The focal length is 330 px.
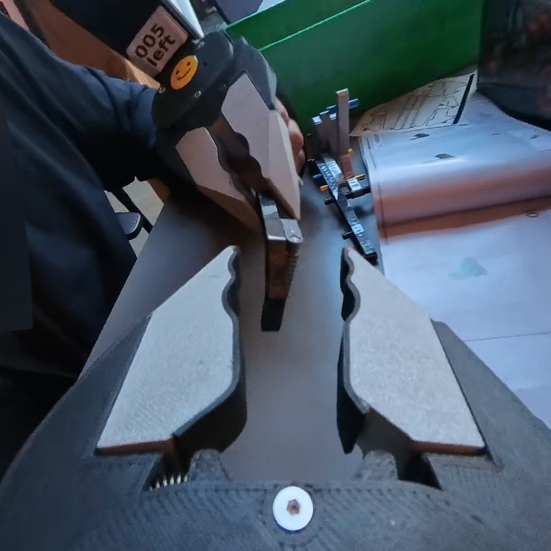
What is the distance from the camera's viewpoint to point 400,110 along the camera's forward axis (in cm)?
36.1

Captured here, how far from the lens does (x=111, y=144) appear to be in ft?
1.344

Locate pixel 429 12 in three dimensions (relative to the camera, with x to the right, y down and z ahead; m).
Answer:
(0.155, -0.261, 0.326)

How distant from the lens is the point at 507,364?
15.6cm

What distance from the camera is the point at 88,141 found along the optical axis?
39.3 cm

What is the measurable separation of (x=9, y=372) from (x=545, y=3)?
1.611ft

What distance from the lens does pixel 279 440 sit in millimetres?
174

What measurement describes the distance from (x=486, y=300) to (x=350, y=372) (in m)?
0.148

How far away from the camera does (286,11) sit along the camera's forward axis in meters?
0.473

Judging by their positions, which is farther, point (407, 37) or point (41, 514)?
point (407, 37)

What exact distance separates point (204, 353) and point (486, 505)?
0.207 feet

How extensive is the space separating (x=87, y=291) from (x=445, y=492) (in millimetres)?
380

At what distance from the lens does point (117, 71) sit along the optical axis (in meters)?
0.975

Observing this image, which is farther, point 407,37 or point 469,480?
point 407,37

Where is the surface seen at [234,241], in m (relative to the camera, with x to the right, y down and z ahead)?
(-0.036, -0.031, 0.308)

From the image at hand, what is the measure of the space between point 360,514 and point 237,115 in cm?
20.3

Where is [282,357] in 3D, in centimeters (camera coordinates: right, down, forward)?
(0.5, 5.2, 20.7)

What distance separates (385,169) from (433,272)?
86mm

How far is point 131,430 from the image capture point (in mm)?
65

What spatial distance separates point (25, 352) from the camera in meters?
0.302
